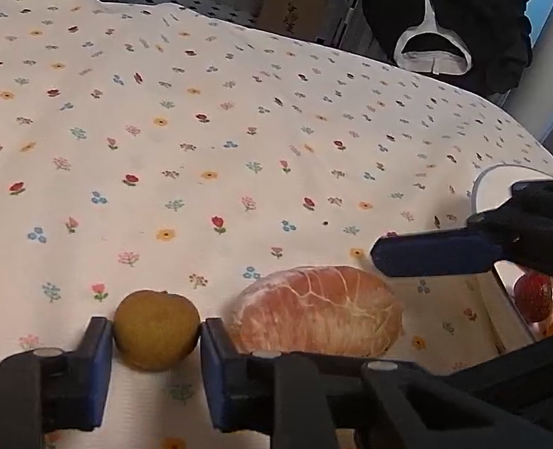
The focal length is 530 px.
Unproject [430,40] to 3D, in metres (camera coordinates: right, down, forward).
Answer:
(0.354, -0.391, 1.084)

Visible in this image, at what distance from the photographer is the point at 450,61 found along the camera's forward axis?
1095mm

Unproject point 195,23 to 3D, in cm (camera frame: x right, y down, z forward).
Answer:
(-5.7, -15.0, 37.4)

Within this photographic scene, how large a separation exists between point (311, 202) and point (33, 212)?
0.437ft

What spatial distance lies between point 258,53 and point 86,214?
22.9cm

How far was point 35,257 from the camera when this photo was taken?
17.4 centimetres

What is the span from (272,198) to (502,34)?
1.022 metres

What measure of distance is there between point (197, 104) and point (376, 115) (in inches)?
5.63

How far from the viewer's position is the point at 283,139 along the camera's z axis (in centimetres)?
28.9

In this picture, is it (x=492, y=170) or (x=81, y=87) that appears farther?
(x=492, y=170)

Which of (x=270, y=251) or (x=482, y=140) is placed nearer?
(x=270, y=251)

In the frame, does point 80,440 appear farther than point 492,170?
No

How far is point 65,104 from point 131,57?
7.3cm

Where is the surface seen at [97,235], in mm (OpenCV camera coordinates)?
(-69, 4, 196)

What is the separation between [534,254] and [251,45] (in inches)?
11.16

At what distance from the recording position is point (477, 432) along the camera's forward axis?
0.238 ft

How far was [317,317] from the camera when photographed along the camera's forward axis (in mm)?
189

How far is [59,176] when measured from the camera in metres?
0.210

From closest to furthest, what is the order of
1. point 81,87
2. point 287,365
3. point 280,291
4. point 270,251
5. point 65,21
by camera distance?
point 287,365 < point 280,291 < point 270,251 < point 81,87 < point 65,21

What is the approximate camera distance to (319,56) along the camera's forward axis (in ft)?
1.393

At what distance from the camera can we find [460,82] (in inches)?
44.00

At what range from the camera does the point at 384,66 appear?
465mm

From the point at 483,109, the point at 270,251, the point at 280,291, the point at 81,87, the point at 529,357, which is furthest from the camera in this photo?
the point at 483,109
